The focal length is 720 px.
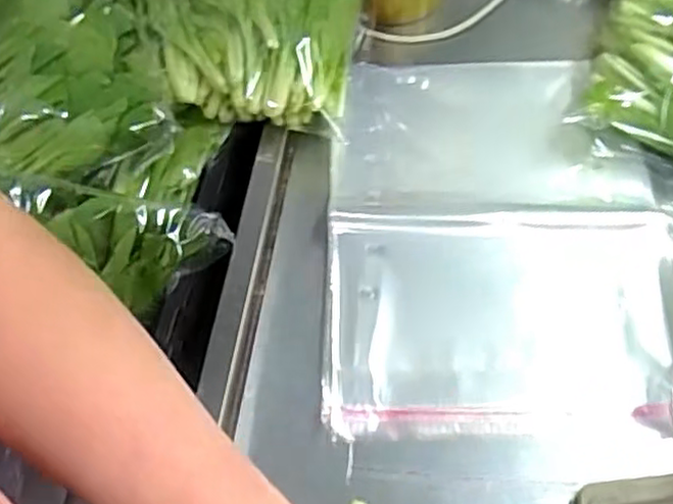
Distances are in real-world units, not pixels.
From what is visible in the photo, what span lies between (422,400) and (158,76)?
0.31 m

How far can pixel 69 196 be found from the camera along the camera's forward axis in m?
0.49

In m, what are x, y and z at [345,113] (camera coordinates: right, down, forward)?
(0.008, -0.112, 0.586)

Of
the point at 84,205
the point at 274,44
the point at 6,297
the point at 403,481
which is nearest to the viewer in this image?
the point at 6,297

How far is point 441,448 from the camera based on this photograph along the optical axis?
45.6 centimetres

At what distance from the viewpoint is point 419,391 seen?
47.7cm

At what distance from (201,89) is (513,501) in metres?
0.37

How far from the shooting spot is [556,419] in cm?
46.2

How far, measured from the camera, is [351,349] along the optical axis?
49.1cm

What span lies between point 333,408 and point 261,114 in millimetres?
235

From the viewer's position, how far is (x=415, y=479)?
448 mm

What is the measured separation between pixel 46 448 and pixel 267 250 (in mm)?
256

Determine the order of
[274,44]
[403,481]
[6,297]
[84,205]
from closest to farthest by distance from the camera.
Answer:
[6,297], [403,481], [84,205], [274,44]

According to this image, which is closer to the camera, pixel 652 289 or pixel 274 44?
pixel 652 289

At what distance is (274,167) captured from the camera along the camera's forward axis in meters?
0.58

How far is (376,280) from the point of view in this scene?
0.52 metres

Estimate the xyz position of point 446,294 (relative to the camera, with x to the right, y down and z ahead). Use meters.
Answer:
(0.078, 0.030, 0.512)

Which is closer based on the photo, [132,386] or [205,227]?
[132,386]

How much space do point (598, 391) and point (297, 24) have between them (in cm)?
36.3

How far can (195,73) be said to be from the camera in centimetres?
56.4

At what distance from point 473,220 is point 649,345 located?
148 millimetres

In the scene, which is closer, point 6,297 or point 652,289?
point 6,297

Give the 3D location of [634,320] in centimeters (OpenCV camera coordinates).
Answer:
(20.4, 4.7, 48.9)
